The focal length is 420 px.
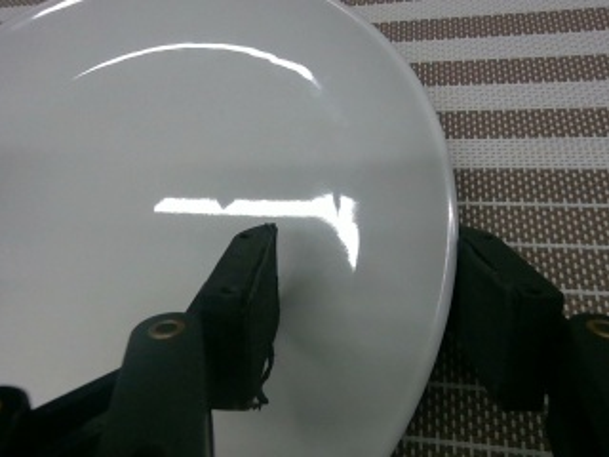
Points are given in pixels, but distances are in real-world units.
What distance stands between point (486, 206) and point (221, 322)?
0.08 metres

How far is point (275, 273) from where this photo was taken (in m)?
0.09

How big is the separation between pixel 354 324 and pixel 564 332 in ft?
0.14

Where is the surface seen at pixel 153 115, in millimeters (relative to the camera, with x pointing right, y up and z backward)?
(-57, 43, -159)

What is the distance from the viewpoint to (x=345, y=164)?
114 mm

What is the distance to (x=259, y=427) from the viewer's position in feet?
0.30

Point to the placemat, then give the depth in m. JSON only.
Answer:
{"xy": [589, 143], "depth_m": 0.118}

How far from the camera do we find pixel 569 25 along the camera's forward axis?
13.9 centimetres

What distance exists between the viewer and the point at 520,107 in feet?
0.42

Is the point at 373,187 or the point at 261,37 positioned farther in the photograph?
the point at 261,37

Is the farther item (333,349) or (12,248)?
(12,248)

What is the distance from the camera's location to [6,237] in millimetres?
148

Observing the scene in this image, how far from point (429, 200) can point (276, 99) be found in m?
0.07

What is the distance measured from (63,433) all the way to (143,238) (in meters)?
0.07

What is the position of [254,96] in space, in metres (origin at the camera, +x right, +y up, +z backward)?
(-0.018, 0.047, -0.147)

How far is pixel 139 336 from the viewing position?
0.218ft

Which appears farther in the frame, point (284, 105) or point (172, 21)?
point (172, 21)

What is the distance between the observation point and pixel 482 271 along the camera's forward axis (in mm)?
76
